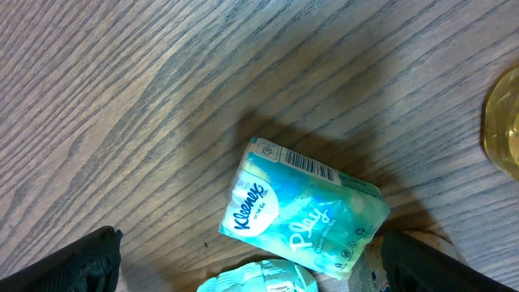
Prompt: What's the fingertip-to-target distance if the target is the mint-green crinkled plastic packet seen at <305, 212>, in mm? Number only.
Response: 40

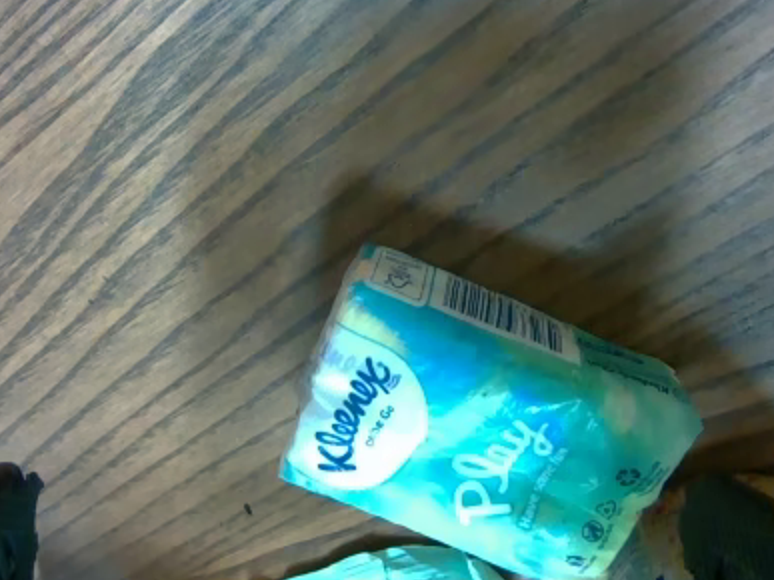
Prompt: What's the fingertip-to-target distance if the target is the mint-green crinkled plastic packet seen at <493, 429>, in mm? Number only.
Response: 40

